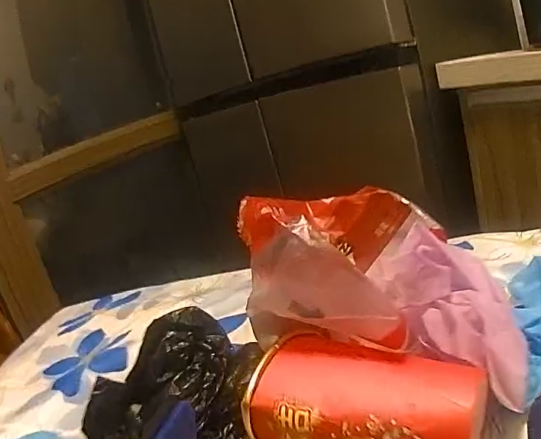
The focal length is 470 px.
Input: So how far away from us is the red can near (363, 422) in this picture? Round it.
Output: Roughly 15 centimeters.
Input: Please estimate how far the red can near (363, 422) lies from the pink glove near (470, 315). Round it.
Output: Roughly 7 centimeters.
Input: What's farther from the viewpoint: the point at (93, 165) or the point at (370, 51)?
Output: The point at (93, 165).
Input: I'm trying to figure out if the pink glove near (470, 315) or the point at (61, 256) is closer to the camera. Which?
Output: The pink glove near (470, 315).
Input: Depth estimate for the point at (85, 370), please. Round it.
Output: Roughly 36 centimeters.
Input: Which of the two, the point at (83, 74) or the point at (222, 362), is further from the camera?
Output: The point at (83, 74).
